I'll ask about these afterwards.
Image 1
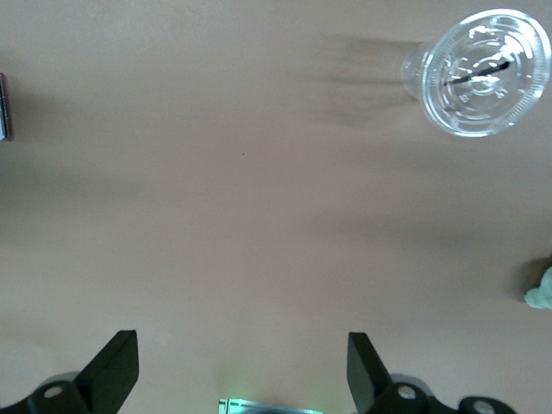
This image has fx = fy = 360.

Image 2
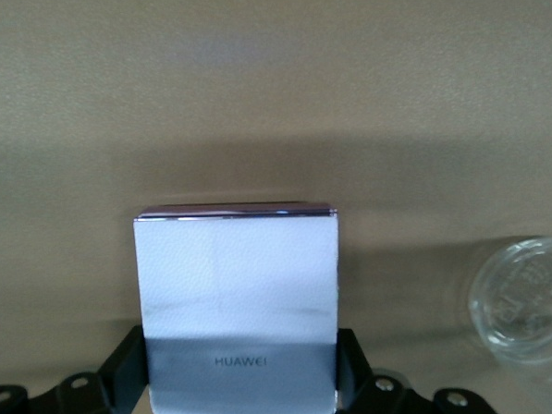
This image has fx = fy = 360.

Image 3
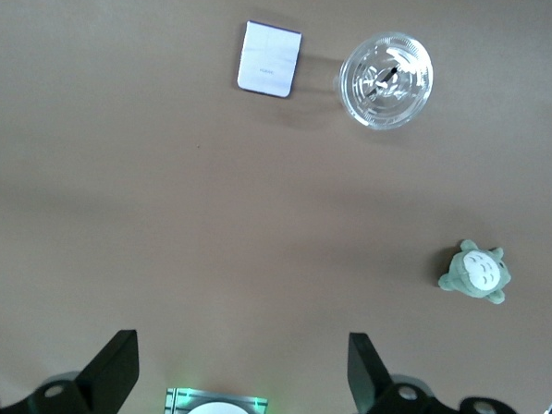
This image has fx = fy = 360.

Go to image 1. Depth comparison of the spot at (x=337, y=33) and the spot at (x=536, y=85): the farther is the spot at (x=337, y=33).
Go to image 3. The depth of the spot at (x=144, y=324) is 0.624 m.
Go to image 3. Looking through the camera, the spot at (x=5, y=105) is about 0.500 m away.
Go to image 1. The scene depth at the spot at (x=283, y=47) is 0.421 m.
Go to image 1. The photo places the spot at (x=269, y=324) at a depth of 0.578 m.
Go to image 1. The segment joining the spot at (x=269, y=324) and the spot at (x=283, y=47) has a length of 0.410 m.
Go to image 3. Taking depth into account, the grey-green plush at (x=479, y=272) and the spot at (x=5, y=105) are 0.746 m apart.
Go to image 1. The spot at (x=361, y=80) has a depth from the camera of 0.432 m.
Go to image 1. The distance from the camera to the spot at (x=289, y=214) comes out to 0.502 m.
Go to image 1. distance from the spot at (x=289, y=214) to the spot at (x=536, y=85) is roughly 0.305 m
